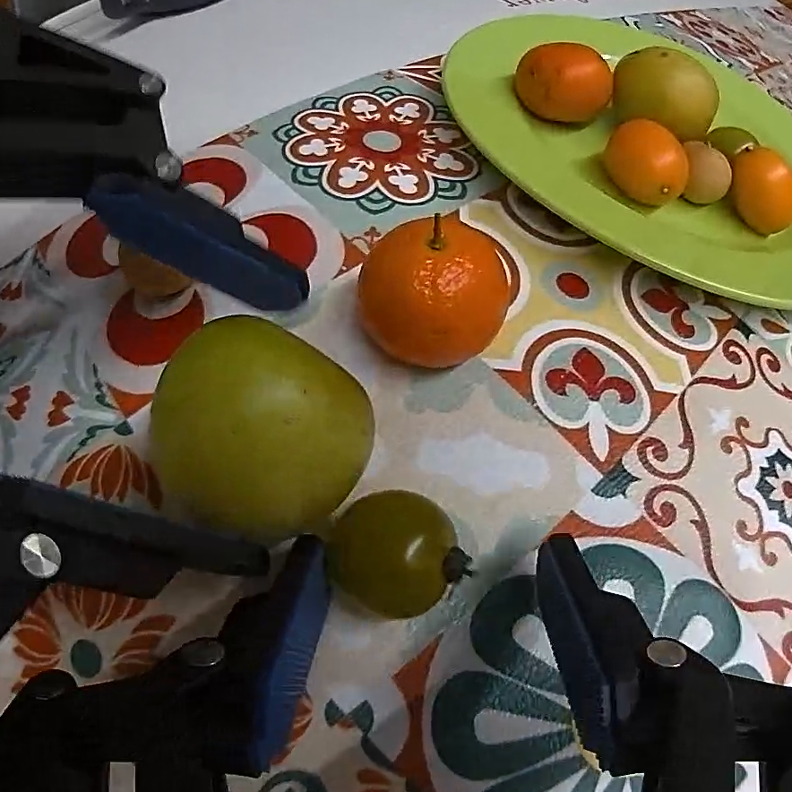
- Suppose the big green fruit near (263, 434) gets towed away from the orange near (433, 289). Which side of the big green fruit near (263, 434) is at the back, right or left?
- Right
- If this photo were mirrored left to right, would the big green fruit near (263, 434) end up on the left half?
- No
